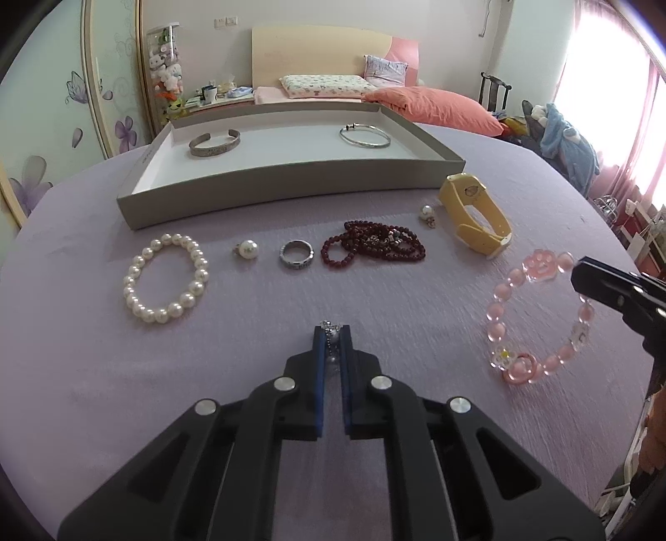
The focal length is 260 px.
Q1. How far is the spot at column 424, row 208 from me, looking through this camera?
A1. About 0.200 m.

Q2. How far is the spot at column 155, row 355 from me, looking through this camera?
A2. About 0.113 m.

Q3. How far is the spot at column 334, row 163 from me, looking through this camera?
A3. About 0.187 m.

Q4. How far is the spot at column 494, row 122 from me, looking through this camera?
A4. About 1.062 m.

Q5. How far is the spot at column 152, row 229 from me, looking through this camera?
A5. About 0.172 m.

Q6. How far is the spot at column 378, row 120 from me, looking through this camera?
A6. About 0.349 m.

